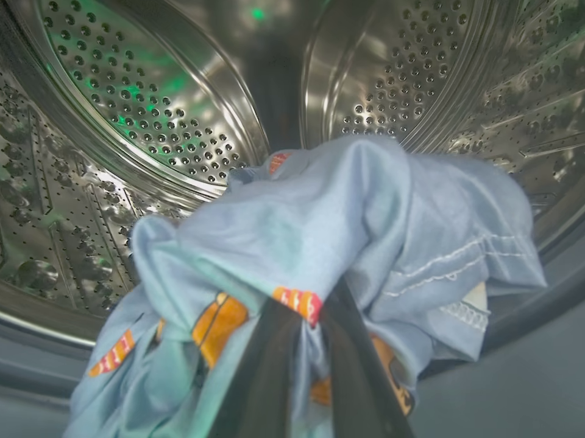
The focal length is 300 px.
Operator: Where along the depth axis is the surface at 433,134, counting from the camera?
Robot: Around 0.326 m.
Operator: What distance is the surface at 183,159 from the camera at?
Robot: 0.363 m, roughly.
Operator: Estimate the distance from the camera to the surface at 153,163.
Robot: 0.352 m or so.
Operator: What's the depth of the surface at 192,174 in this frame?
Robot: Roughly 0.368 m from the viewpoint.
